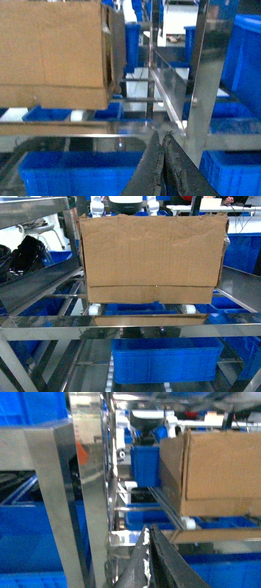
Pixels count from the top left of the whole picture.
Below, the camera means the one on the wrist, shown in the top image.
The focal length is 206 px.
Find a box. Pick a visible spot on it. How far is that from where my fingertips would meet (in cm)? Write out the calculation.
Where the fingertips would meet: at (160, 136), depth ≈ 10.1 cm
Box: at (41, 50), depth ≈ 34.5 cm
Forward = object depth − fingertip depth = 34.5 − 10.1 = 24.4 cm
Right of the fingertips ≈ -18.0 cm
Down from the fingertips ≈ -9.0 cm
Straight-line distance = √(forward² + right² + down²) = √(24.4² + (-18.0)² + (-9.0)²) = 31.6 cm
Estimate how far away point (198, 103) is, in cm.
34.8
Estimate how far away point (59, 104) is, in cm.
38.7
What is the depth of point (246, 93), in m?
0.437
